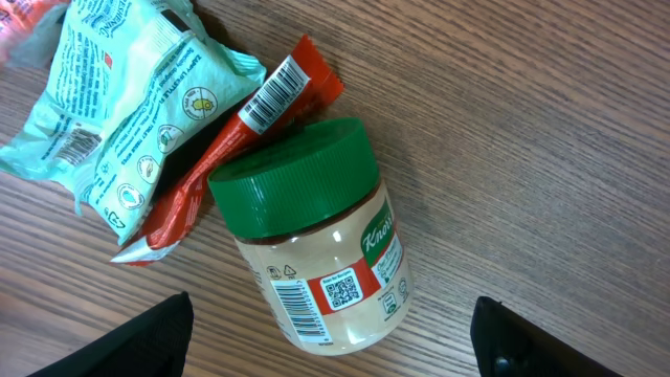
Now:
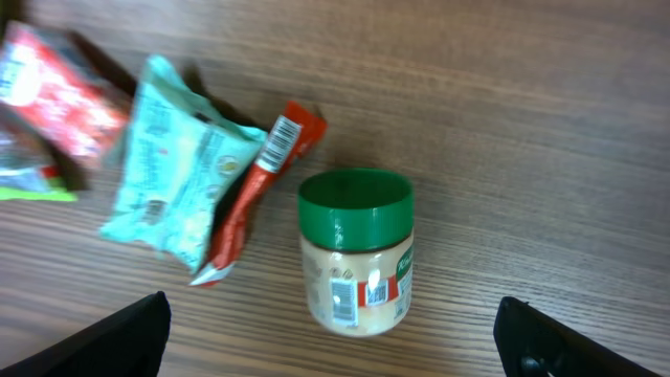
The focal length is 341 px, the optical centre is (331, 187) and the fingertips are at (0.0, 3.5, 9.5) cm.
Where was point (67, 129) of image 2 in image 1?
out of view
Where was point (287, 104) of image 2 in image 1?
[300, 40]
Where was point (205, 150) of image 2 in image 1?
[169, 70]
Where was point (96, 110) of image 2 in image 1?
out of view
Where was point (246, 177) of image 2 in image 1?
[221, 131]
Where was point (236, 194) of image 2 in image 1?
[202, 152]
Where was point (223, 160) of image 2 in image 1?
[194, 93]
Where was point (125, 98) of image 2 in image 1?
out of view
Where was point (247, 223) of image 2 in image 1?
[206, 193]
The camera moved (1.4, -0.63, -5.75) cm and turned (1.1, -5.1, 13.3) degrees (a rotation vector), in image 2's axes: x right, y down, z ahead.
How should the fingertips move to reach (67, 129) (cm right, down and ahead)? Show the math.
Same point in image 1: out of view, so can't triangulate
Estimated depth: about 19.6 cm
Right of the camera: about -15.4 cm
Down from the camera: about -3.4 cm
From the fingertips = (right, down, depth) - fingertips = (-15.4, -3.4, 19.6) - (0.0, 3.5, 9.5) = (-15.4, -6.9, 10.1) cm
Is that point where the fingertips would close? no
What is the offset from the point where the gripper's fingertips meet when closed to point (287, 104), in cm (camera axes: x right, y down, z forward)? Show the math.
Same point in image 1: (300, 40)
Lens distortion: small
Corrected for the turn = (300, 40) rotated by (-1.1, 5.1, -13.3) degrees = (299, 56)
Disparity in y = 56 - 104 = -48 px
Pixels from centre = 56 - 187 = -131 px
Depth = (focal length * move down - pixels from centre * move ahead) / disparity = (341 * (-0.63) - (-131) * (-5.75)) / (-48) = (-214.83 - 753.25) / (-48) = -968.08 / (-48) = 20.2 cm
Right of the camera = (x - centre x) * depth / focal length = (287 - 331) * 20.2 / 341 = -2.6 cm
Down from the camera = (y - centre y) * depth / focal length = (104 - 187) * 20.2 / 341 = -4.9 cm
From the fingertips = (right, down, depth) - fingertips = (-2.6, -4.9, 20.2) - (0.0, 3.5, 9.5) = (-2.6, -8.4, 10.7) cm
Is that point where the fingertips would close? no
